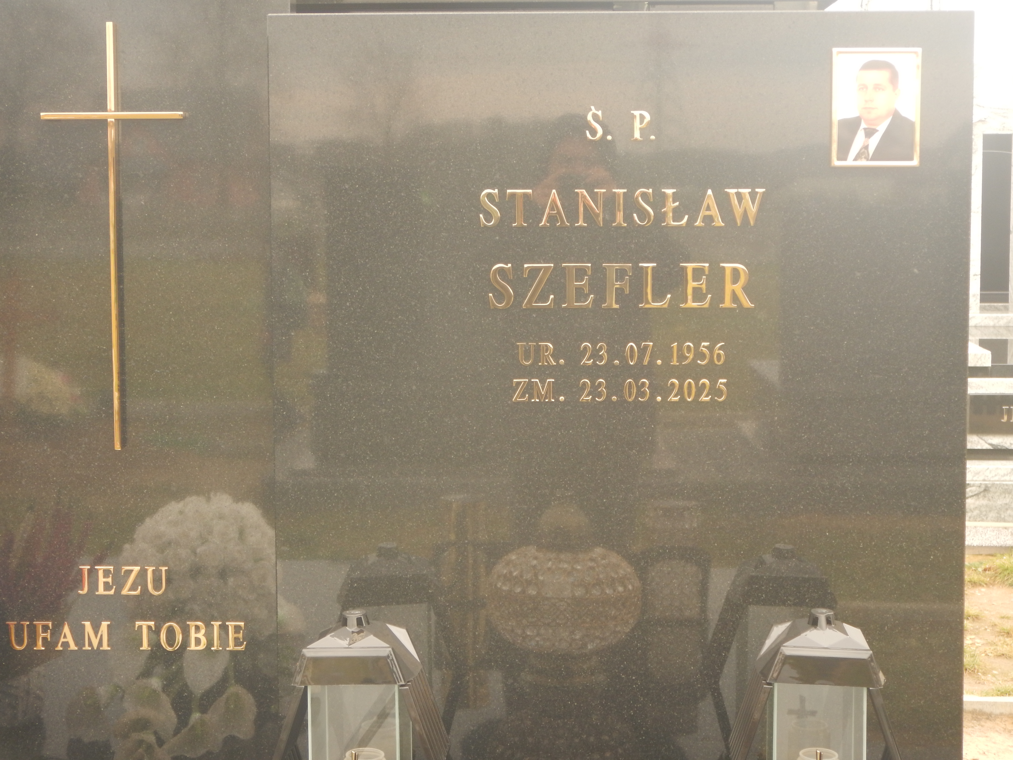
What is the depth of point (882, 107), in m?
2.64
